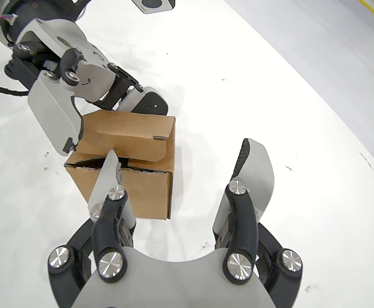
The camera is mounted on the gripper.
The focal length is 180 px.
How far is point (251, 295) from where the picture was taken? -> About 6 cm.
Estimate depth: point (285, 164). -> About 27 cm.
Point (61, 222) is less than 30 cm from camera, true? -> Yes.
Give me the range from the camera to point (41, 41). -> About 12 cm.
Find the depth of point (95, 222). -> About 8 cm.
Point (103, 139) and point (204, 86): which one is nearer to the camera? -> Point (103, 139).
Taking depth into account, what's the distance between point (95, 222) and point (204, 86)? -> About 27 cm.
